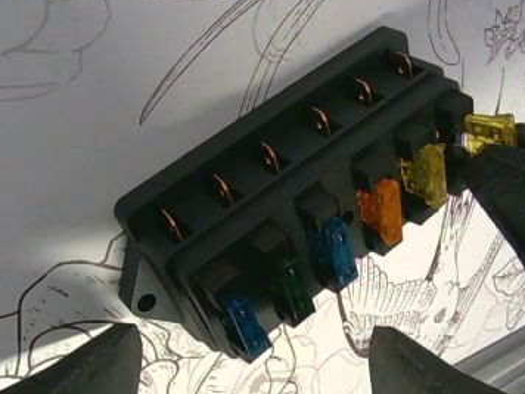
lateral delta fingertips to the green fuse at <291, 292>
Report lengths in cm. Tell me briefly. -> Approximately 1.4 centimeters right.
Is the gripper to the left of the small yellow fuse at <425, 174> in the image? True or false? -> True
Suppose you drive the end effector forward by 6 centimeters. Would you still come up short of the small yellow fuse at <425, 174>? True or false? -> False
